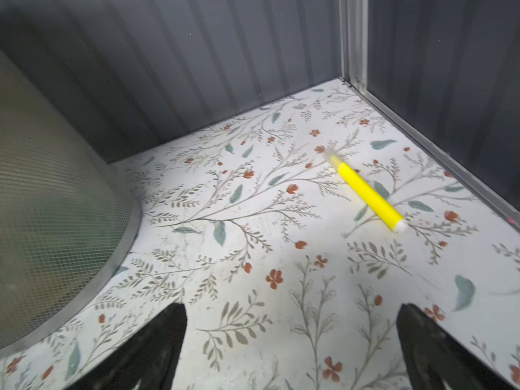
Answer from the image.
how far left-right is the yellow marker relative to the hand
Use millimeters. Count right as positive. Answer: 81
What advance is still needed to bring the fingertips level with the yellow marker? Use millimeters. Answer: 140
